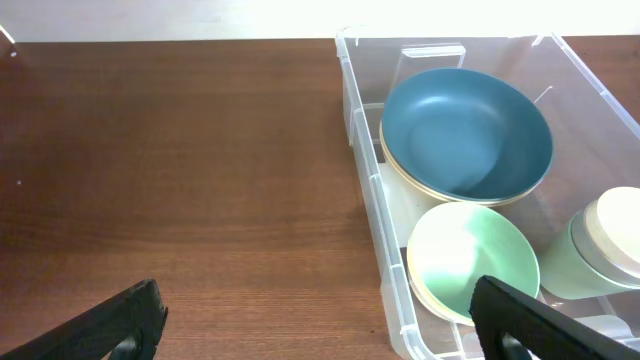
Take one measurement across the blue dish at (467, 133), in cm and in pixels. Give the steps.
Actual size ≈ 20.1 cm
Edge pixels: (389, 97), (545, 174)
Size in the image = √((545 − 389)² + (174 − 97)²) = 174 px
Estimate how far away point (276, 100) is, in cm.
52.9
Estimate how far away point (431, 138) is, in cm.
44.8
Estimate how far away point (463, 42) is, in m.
0.437
